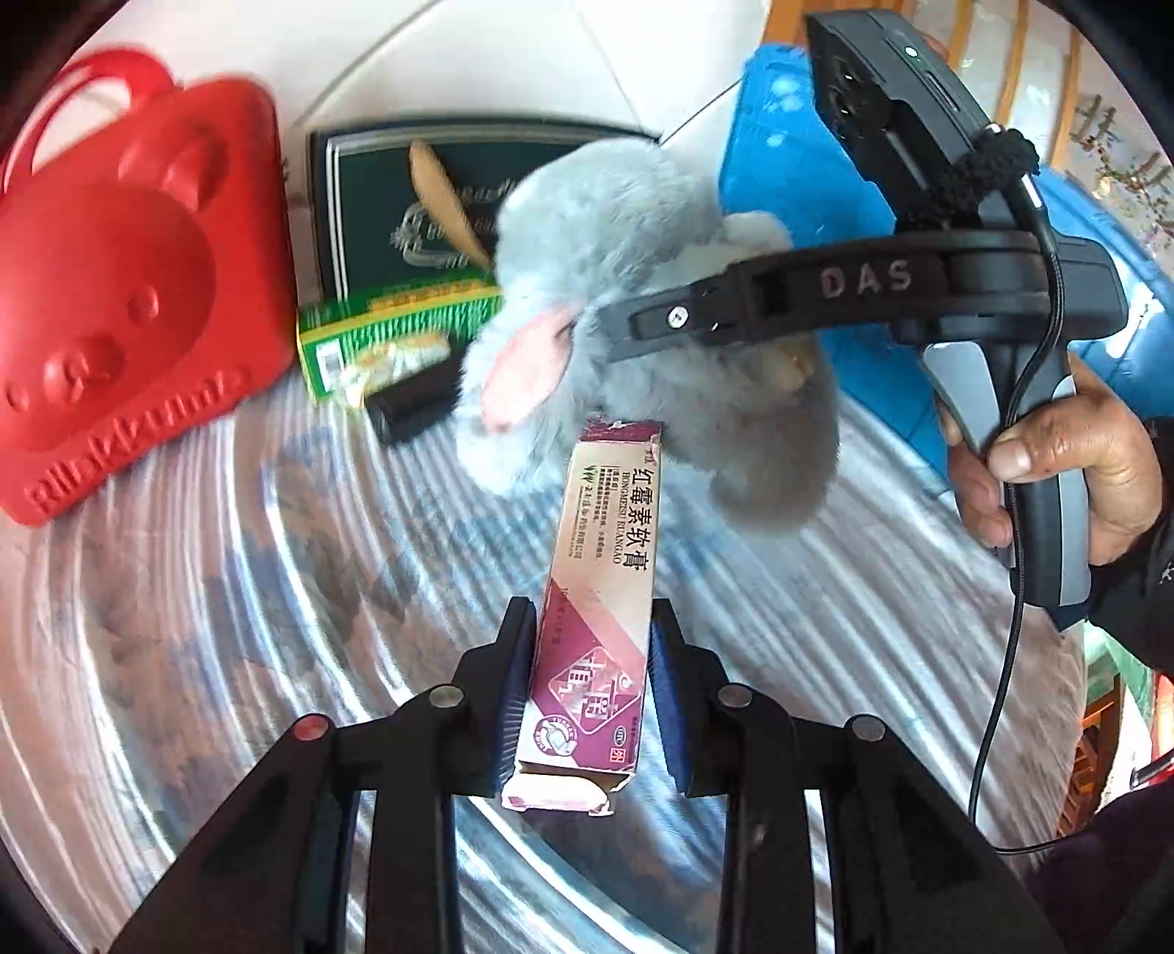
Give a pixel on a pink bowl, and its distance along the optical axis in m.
No pink bowl in view.

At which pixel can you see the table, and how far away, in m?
(220,624), 0.16 metres

